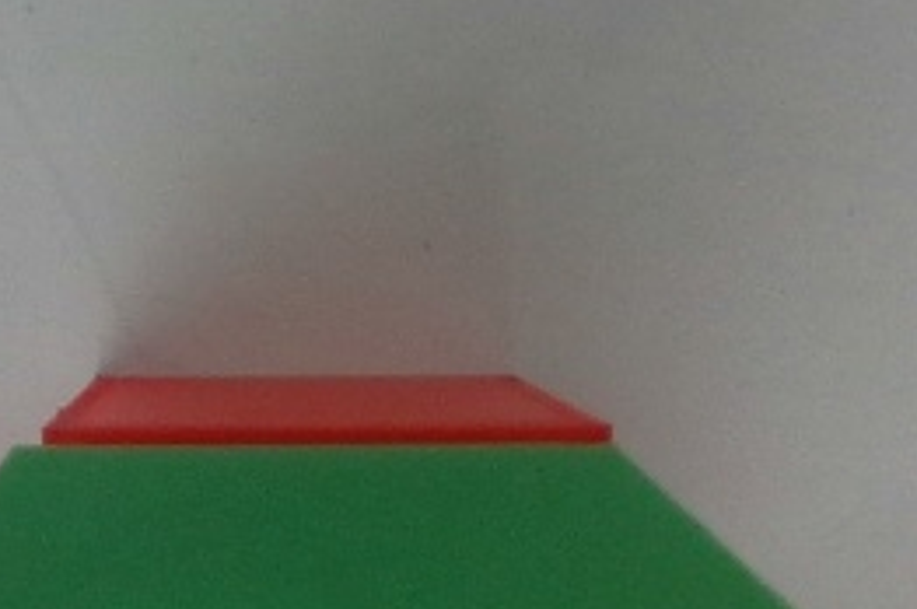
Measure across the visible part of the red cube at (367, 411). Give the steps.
True size ≈ 5.8 cm
Endpoints: (61, 411), (582, 411)
Size in the image = 582 − 61 = 521 px
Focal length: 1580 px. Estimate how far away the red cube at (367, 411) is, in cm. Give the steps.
Depth = focal length × true size / size in the image = 1580 × 5.8 / 521 = 17.6 cm
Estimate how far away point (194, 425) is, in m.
0.163
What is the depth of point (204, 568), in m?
0.106
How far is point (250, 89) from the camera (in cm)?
18.3
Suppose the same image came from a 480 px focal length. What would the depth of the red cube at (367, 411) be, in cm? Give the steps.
Depth = focal length × true size / size in the image = 480 × 5.8 / 521 = 5.3 cm
